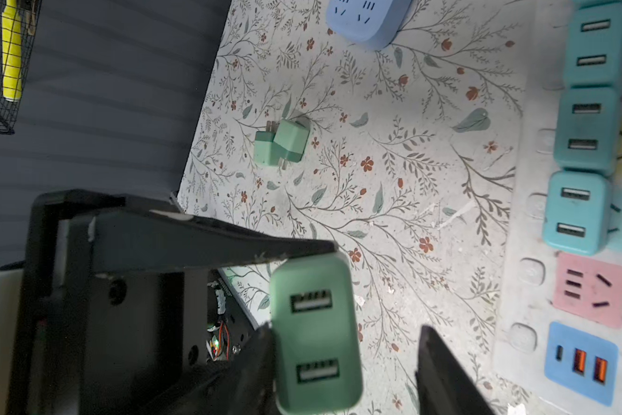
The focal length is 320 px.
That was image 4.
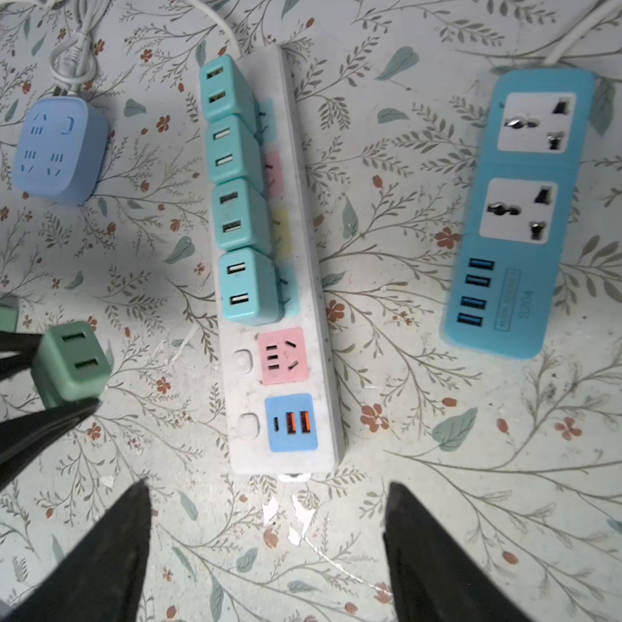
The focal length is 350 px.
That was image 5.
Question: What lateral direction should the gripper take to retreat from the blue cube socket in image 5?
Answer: right

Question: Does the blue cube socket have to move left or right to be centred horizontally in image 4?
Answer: left

